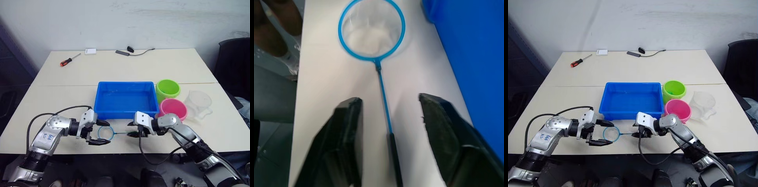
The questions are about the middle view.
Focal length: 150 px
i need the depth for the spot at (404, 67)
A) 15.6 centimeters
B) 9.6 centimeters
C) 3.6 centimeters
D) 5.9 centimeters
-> A
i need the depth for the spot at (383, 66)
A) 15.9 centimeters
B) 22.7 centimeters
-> A
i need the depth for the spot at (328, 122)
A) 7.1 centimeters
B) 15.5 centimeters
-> A
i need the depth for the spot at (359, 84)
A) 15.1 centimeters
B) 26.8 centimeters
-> A
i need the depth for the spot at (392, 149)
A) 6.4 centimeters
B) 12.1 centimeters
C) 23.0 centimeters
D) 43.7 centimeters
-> B
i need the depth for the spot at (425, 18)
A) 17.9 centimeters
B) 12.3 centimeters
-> A
